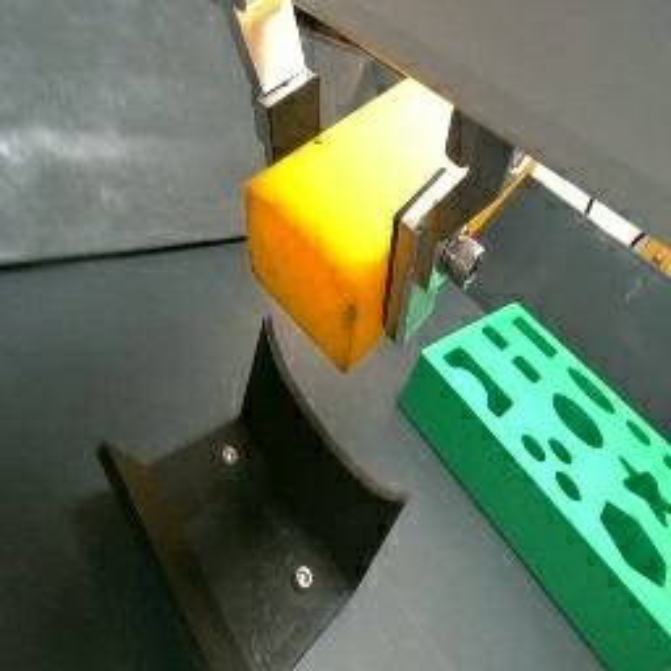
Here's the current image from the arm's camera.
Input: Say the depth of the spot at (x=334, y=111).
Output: 59.5 centimeters, roughly.
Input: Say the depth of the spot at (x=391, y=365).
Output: 42.2 centimeters, roughly.
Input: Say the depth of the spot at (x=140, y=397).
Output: 28.4 centimeters, roughly.
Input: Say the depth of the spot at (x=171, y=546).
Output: 20.6 centimeters, roughly.
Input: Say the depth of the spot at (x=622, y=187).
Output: 5.3 centimeters, roughly.
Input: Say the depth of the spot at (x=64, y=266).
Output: 33.3 centimeters, roughly.
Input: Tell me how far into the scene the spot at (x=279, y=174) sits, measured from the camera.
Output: About 12.8 centimeters from the camera.
